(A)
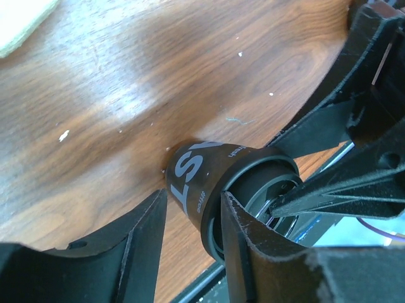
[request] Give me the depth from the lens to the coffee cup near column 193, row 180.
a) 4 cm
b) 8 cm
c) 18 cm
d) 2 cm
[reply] c) 18 cm
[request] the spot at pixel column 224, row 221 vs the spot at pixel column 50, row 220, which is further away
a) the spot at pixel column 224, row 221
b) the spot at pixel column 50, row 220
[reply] b) the spot at pixel column 50, row 220
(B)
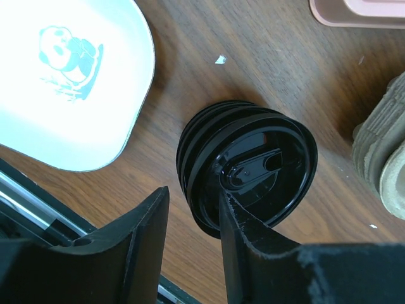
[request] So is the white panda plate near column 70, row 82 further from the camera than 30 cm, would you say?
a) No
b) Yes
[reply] a) No
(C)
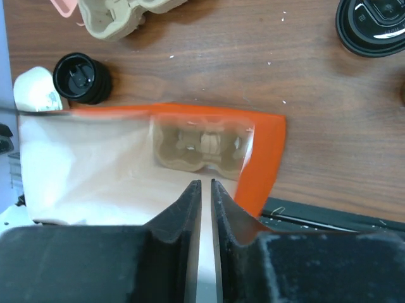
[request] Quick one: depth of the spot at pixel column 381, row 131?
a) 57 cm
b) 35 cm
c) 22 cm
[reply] b) 35 cm
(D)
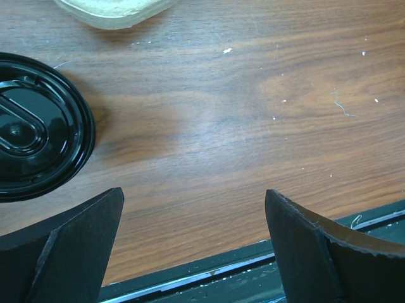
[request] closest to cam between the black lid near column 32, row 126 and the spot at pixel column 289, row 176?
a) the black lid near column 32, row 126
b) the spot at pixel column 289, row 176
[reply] a) the black lid near column 32, row 126
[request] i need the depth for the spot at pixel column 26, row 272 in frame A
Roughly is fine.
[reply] 4 cm.
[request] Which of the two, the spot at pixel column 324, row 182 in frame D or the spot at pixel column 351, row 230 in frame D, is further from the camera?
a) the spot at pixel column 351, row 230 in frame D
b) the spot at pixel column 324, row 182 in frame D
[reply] b) the spot at pixel column 324, row 182 in frame D
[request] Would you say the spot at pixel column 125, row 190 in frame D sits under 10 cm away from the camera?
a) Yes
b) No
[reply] b) No
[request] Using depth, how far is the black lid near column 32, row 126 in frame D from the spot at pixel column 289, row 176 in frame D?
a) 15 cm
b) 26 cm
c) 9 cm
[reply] b) 26 cm
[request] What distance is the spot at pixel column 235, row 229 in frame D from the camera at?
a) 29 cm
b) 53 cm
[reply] a) 29 cm
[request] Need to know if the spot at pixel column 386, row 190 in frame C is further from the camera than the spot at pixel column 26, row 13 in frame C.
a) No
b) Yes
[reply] a) No
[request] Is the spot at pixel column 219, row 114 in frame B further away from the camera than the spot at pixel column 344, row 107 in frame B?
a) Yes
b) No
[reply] b) No
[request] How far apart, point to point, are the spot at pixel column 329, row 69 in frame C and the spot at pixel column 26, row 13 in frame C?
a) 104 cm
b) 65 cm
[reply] b) 65 cm
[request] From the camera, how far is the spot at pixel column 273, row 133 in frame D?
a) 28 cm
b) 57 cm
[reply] a) 28 cm
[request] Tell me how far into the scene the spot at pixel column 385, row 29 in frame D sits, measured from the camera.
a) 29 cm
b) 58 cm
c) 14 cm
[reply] a) 29 cm
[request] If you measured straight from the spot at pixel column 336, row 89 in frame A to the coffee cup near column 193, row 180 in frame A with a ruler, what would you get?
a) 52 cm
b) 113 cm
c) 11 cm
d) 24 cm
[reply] c) 11 cm
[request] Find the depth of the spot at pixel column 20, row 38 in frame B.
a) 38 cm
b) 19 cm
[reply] b) 19 cm
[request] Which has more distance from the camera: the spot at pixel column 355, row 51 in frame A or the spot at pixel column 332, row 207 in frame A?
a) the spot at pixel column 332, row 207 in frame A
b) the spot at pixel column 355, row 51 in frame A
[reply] a) the spot at pixel column 332, row 207 in frame A
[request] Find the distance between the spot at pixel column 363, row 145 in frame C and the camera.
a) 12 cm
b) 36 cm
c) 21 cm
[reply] b) 36 cm
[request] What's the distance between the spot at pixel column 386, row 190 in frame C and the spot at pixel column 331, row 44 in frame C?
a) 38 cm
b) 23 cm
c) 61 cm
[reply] b) 23 cm
